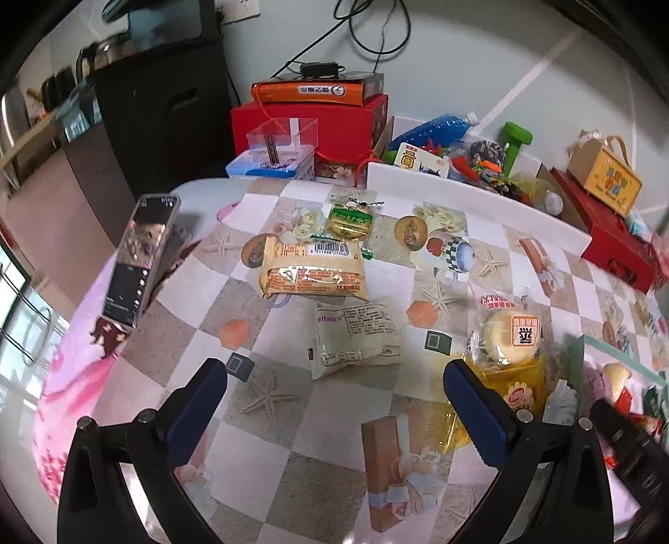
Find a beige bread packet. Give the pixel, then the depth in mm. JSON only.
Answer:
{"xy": [312, 271], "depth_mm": 224}

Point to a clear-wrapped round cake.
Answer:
[511,337]

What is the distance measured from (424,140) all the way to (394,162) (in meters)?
0.15

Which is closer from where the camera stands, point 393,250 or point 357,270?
point 357,270

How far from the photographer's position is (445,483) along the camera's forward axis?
5.55 inches

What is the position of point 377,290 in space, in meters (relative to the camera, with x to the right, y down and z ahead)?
(0.043, 0.002, 0.248)

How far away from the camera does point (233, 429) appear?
17.1cm

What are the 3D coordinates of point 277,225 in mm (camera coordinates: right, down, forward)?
(-69, -76, 303)

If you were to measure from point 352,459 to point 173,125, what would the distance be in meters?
0.56

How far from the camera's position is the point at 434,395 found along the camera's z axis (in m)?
0.19

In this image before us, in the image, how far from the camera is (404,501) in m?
0.14

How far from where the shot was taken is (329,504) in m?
0.14

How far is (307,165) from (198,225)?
0.759ft

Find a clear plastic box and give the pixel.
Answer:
(284, 138)

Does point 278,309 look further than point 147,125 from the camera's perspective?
No

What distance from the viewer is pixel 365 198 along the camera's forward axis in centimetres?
31.5

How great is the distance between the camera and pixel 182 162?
39.6cm

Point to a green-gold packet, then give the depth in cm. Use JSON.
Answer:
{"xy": [349, 220], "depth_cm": 27.1}

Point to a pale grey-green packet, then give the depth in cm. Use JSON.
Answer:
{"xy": [354, 337], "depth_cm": 19.9}

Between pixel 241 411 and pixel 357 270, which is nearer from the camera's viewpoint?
pixel 241 411

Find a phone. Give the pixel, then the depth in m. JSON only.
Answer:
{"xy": [139, 260], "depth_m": 0.230}

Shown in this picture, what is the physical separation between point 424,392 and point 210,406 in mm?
165

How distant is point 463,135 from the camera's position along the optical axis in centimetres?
43.7
